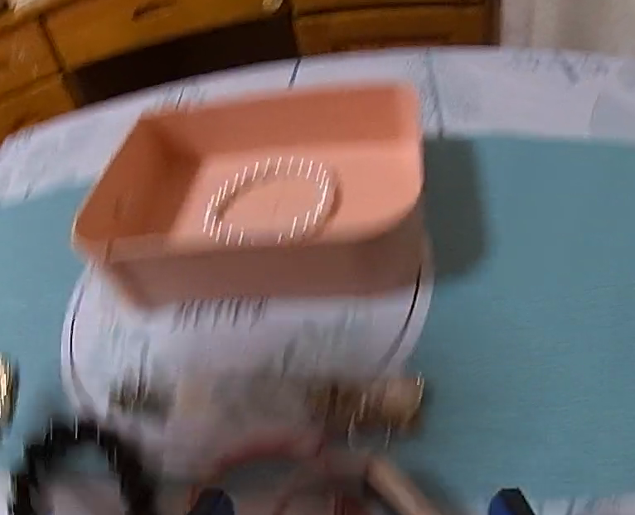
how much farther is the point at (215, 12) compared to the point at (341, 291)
623 millimetres
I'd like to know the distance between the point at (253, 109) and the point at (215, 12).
678 millimetres
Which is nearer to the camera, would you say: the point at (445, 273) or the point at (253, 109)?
the point at (445, 273)
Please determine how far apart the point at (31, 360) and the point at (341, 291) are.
183 millimetres
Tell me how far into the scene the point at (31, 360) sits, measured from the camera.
255 millimetres
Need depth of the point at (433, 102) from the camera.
347 millimetres
